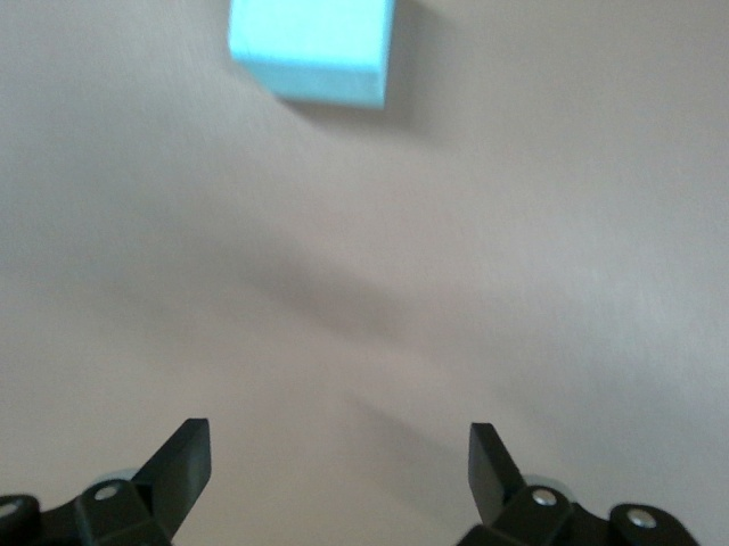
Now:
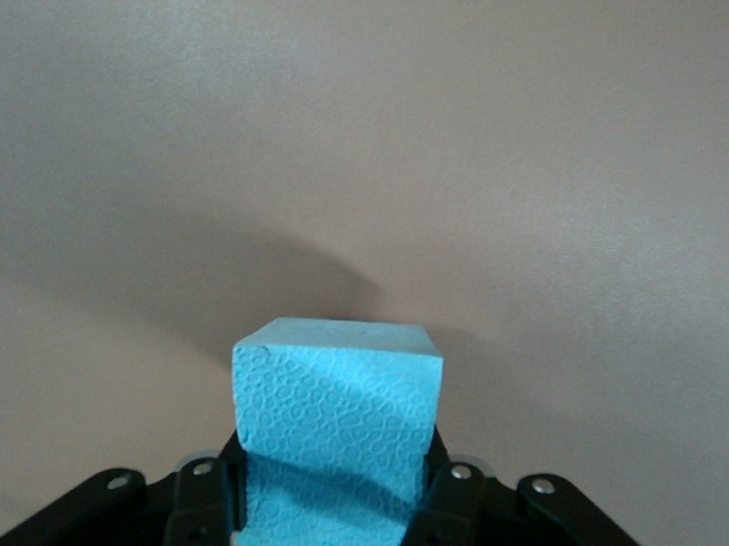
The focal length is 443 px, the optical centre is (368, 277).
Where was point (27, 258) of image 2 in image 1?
[91, 228]
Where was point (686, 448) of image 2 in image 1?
[688, 431]
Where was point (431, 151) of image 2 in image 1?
[465, 147]
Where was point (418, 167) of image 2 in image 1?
[453, 160]
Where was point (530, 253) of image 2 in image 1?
[550, 241]
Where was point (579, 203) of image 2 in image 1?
[594, 198]
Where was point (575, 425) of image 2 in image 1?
[587, 405]
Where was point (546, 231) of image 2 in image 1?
[564, 222]
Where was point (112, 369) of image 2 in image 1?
[157, 335]
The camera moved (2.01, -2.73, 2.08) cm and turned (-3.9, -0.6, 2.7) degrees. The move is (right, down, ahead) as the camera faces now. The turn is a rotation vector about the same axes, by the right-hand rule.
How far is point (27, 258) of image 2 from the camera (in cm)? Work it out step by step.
Same point in image 1: (91, 228)
Lens distortion: small
Corrected for the turn = (91, 228) rotated by (3.9, 0.6, -2.7) degrees = (92, 211)
Shift in x = 92 − 27 = 65 px
Pixels from centre = 92 − 368 = -276 px
Depth = (focal length × move right − pixels from centre × move ahead) ÷ shift = (443 × 2.01 − (-276) × 2.08) ÷ 65 = (890.43 − (-574.08)) ÷ 65 = 1464.51 ÷ 65 = 22.5 cm
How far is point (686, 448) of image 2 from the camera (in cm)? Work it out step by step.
Same point in image 1: (688, 431)
Lens distortion: small
Corrected for the turn = (688, 431) rotated by (3.9, 0.6, -2.7) degrees = (695, 384)
Shift in y = 384 − 448 = -64 px
Pixels from centre = 384 − 277 = 107 px
Depth = (focal length × move down − pixels from centre × move ahead) ÷ shift = (443 × (-2.73) − 107 × 2.08) ÷ (-64) = (-1209.39 − 222.56) ÷ (-64) = -1431.95 ÷ (-64) = 22.4 cm
